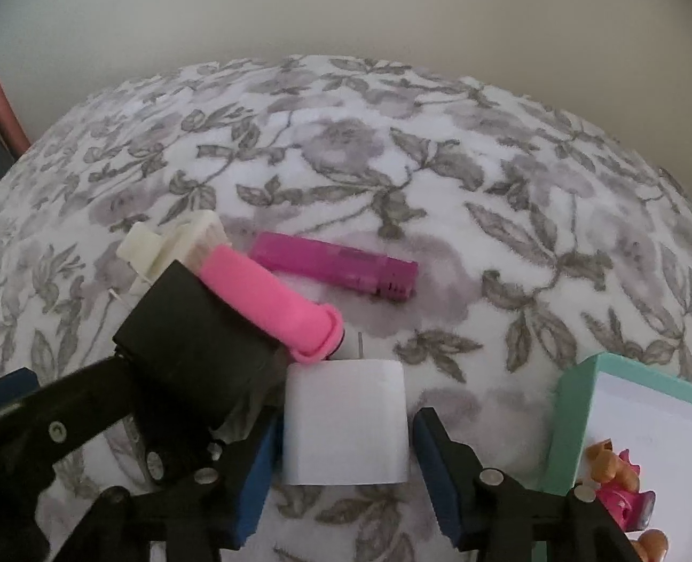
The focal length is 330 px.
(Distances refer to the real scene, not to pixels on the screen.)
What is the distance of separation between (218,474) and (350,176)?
17.5cm

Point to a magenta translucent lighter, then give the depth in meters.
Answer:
[336, 266], 0.153 meters

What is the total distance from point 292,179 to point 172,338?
133mm

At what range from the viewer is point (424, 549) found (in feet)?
0.30

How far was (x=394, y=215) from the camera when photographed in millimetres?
176

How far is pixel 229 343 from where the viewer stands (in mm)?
109

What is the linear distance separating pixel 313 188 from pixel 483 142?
0.445 feet

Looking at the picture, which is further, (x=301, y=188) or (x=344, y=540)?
(x=301, y=188)

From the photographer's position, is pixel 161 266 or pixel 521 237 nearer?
pixel 161 266

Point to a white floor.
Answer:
[665, 450]

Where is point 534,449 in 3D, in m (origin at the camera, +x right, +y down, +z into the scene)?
(0.080, 0.067, 0.108)

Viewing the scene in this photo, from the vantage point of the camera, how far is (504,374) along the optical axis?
0.417 ft

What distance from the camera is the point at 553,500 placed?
5.8 centimetres

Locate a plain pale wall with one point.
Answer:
(340, 9)

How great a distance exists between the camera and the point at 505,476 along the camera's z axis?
68mm

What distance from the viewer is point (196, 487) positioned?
65mm

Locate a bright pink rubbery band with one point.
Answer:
[269,305]

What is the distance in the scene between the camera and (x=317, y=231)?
0.17 meters

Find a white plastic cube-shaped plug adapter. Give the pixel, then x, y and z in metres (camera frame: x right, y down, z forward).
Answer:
(346, 421), at (0.000, 0.044, 0.097)

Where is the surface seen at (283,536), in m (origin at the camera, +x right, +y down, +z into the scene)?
(-0.025, 0.096, 0.096)

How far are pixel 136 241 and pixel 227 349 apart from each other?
0.09 meters

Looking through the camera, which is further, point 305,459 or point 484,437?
point 484,437
